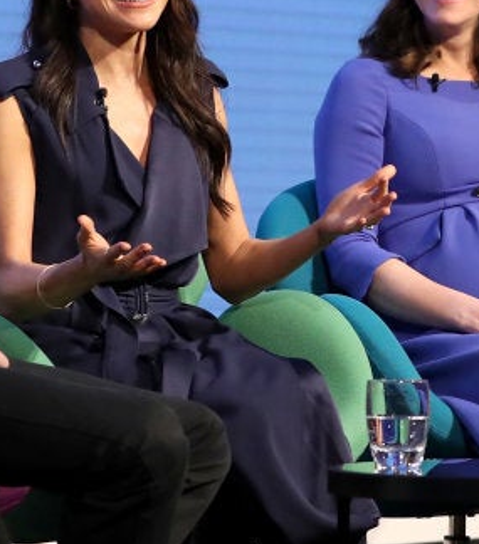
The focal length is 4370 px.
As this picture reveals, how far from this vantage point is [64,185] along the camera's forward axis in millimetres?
6988

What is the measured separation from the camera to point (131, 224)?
6.99 m

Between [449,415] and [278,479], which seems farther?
[449,415]

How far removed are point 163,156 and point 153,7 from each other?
0.25 metres

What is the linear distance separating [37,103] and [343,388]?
0.67 m

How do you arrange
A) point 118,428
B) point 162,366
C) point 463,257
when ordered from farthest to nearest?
point 463,257 > point 162,366 > point 118,428

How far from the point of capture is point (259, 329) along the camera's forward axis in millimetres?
7213

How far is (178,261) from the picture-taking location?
7.06m

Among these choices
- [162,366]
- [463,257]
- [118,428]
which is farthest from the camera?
[463,257]

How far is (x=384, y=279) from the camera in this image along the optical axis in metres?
7.74

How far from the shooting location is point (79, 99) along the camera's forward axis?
712cm

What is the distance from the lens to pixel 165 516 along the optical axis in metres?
5.58

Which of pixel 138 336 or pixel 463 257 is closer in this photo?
pixel 138 336

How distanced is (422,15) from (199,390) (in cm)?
208

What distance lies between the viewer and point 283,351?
717cm

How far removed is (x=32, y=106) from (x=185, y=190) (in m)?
0.29

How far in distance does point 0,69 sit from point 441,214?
1.25m

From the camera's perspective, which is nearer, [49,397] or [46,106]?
[49,397]

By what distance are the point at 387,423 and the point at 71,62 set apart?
1762mm

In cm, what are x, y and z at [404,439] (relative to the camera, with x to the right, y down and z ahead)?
(21, 21, 557)

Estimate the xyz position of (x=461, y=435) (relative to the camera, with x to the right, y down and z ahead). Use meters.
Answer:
(0.37, 0.28, 7.39)

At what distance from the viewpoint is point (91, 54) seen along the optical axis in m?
7.25

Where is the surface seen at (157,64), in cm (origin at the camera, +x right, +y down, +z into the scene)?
(-14, -35, 733)
